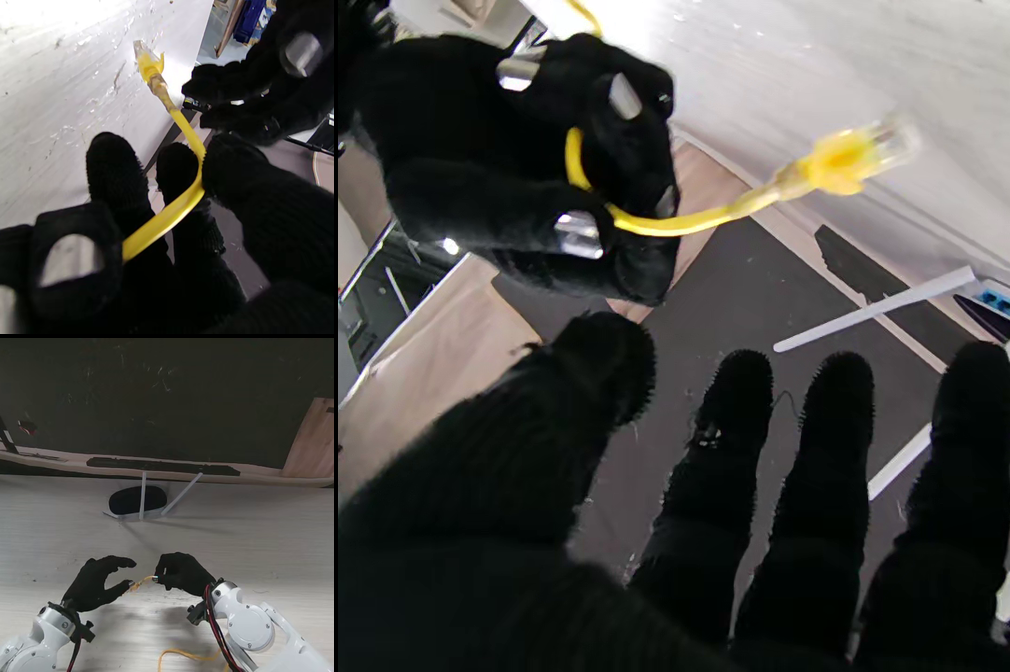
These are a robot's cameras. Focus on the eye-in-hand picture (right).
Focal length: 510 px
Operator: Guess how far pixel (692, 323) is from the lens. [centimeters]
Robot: 83.6 centimeters.
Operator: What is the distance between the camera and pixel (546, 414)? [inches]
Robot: 2.8 inches.
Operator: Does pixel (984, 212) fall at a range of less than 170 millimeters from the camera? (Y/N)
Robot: N.
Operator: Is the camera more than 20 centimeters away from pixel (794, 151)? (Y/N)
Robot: Y.
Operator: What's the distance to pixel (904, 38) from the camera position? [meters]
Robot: 0.208 meters.
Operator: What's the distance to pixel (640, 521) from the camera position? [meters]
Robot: 0.788 meters.
